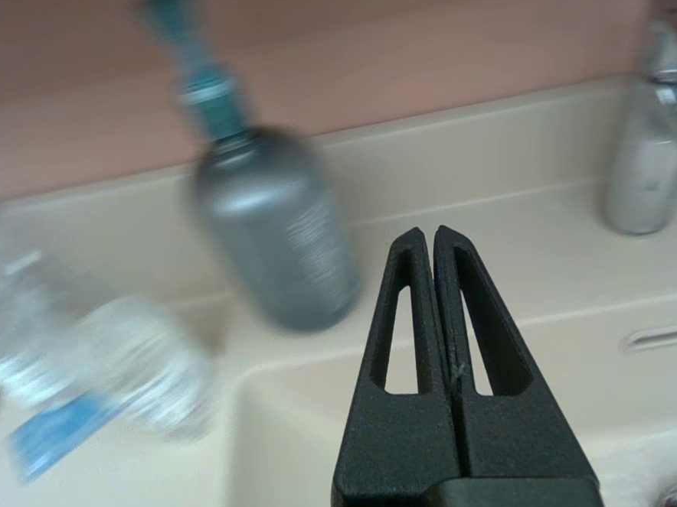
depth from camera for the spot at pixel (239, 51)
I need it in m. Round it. Measured from the camera, the spot at pixel (239, 51) is 0.30 metres away.
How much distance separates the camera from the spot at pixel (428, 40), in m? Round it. The distance from the camera to the spot at pixel (428, 40) is 0.30 metres.
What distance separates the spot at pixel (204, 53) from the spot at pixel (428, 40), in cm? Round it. In the real scene, the spot at pixel (204, 53) and the spot at pixel (428, 40) are separated by 14 centimetres, point to point.
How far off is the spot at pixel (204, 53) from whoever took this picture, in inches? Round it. The spot at pixel (204, 53) has a depth from the camera of 8 inches.
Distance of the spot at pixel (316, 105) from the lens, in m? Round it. The spot at pixel (316, 105) is at a depth of 0.33 metres.
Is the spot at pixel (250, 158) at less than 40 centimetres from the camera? Yes
